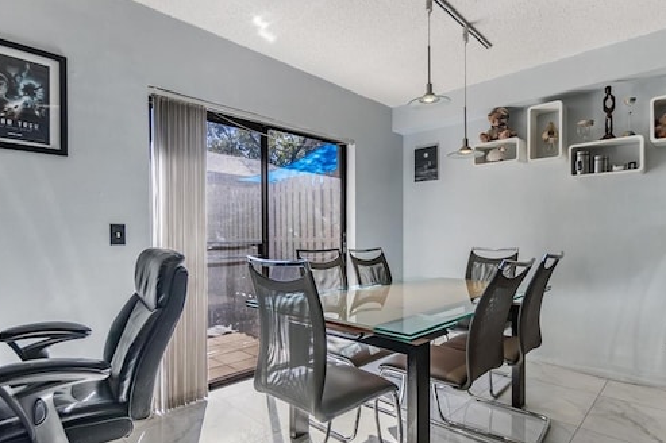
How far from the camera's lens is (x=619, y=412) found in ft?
7.54

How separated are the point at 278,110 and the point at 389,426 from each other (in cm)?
248

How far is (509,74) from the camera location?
3.43m

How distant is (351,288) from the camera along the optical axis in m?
2.72

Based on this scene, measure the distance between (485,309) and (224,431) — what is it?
1.64m

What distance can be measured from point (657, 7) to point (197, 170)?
3148 millimetres

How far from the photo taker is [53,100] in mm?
2130

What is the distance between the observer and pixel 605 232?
2980mm

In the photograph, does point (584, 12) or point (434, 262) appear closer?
point (584, 12)

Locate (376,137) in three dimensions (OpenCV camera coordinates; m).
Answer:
(0.47, -0.90, 4.15)

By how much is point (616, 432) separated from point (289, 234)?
2.70m

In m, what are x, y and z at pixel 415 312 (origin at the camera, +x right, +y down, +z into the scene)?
(0.41, 0.45, 1.86)

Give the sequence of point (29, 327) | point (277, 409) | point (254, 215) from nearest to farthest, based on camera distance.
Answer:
point (29, 327) < point (277, 409) < point (254, 215)

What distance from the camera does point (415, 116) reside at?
4.12 meters

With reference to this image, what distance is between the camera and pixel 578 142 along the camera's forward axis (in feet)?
10.4

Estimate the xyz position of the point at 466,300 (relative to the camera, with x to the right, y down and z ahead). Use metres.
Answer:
(0.78, 0.46, 2.16)

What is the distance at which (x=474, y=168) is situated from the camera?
12.4 feet

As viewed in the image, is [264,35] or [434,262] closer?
[264,35]

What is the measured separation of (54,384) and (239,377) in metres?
1.93

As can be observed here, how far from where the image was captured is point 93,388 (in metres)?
1.60

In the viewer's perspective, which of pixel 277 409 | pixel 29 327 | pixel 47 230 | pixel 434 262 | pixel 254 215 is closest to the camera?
pixel 29 327

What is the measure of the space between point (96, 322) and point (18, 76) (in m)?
1.34

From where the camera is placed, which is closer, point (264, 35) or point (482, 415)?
point (482, 415)
